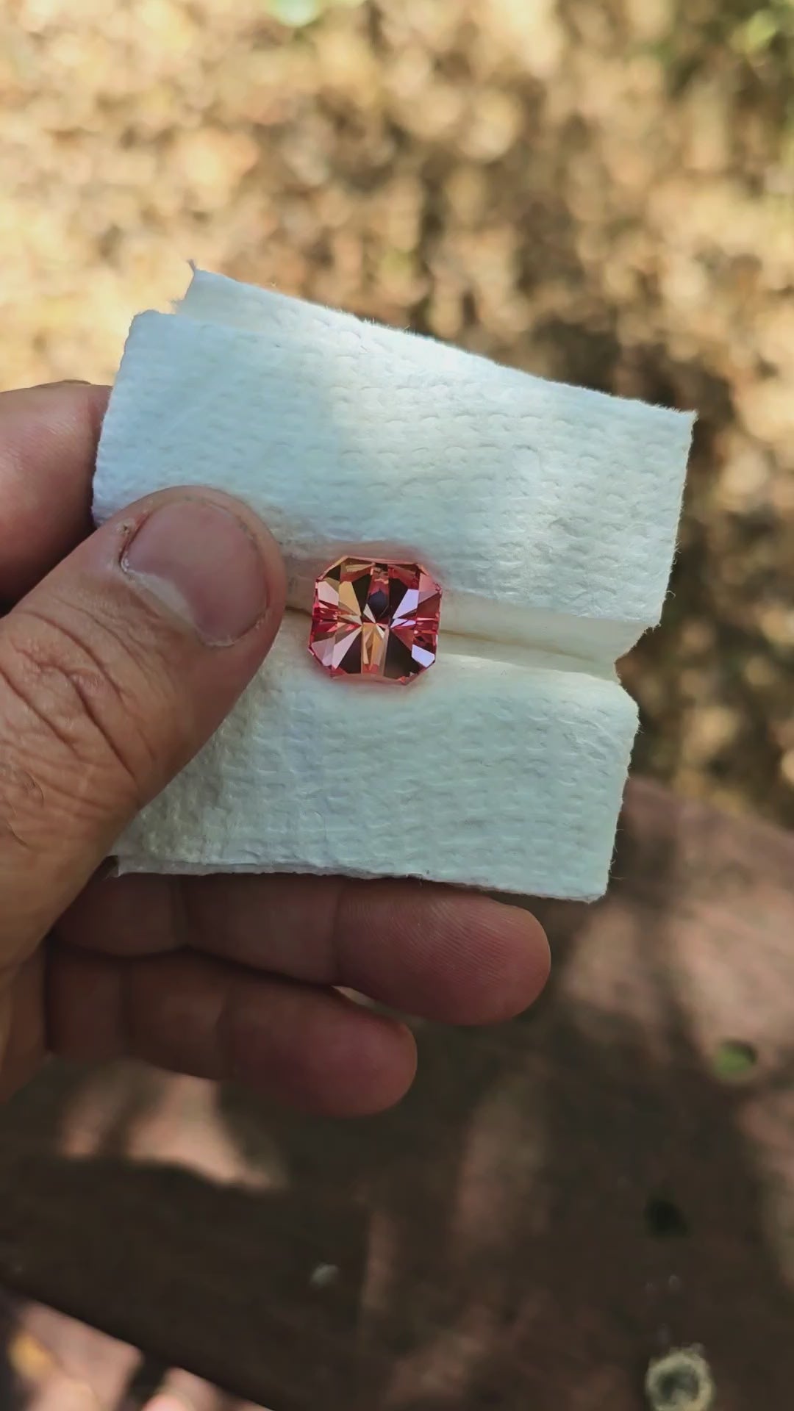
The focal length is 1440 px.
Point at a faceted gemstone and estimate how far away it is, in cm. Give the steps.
Position in the image: (375, 619)
Endpoints: (312, 617), (437, 621)
Apparent span = √((437 − 312)² + (621 − 617)²) = 125 px
True span ≈ 1.3 cm
Distance from the camera = focal length × true span ÷ apparent span = 1440 × 1.3 ÷ 125 = 15.0 cm
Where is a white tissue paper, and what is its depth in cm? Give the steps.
Position in the image: (451, 508)
Endpoints: (281, 297), (527, 894)
Apparent span = √((527 − 281)² + (894 − 297)²) = 646 px
True span ≈ 6.8 cm
Distance from the camera = focal length × true span ÷ apparent span = 1440 × 6.8 ÷ 646 = 15.2 cm
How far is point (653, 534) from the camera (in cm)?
15.2
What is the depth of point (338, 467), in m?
0.147
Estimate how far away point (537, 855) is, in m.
0.155
